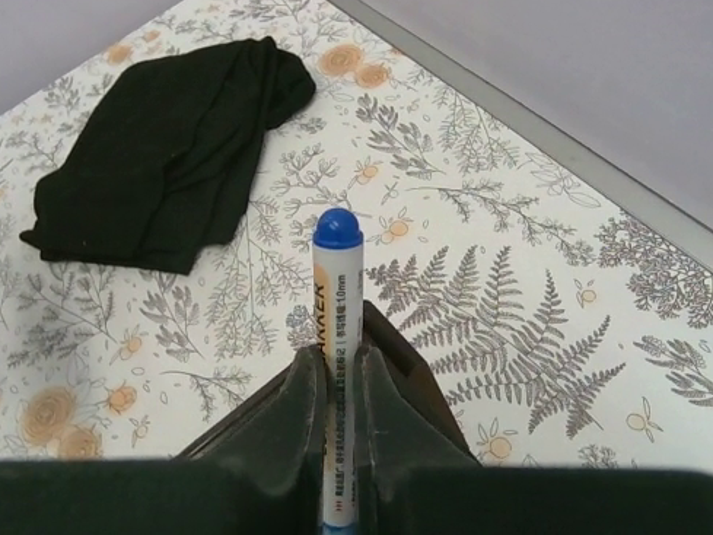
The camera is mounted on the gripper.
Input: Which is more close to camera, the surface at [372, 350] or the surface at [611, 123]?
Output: The surface at [372, 350] is in front.
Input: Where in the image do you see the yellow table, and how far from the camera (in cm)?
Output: This image doesn't seem to have a yellow table in it.
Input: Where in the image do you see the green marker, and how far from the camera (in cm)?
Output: The camera can't see the green marker from here.
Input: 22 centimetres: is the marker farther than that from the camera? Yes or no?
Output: no
